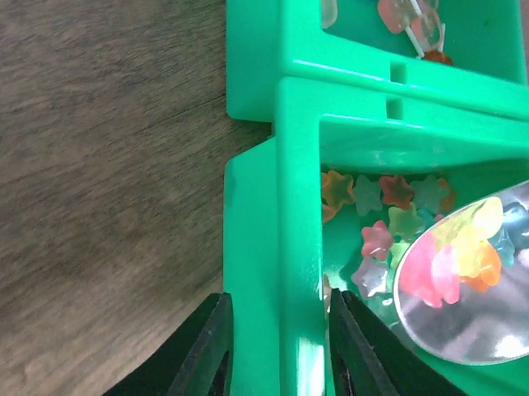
- Looking at this photo, what's the depth of the scoop located at (476, 287) (inches)?
= 5.2
- In this wrist-cam shot, is the scoop located at (476, 287) right of the fingers? Answer yes or no.
= Yes.
